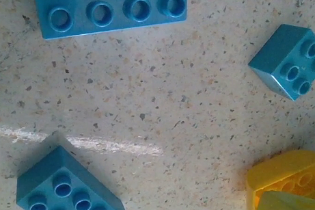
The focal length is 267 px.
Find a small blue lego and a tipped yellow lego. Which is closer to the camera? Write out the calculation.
Small blue lego: at (294, 61), depth ~ 14.8 cm
Tipped yellow lego: at (288, 177), depth ~ 19.1 cm
Comparison: 14.8 < 19.1
Closer to the camera: small blue lego
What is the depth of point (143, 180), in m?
0.177
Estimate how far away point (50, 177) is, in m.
0.132
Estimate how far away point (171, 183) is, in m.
0.186
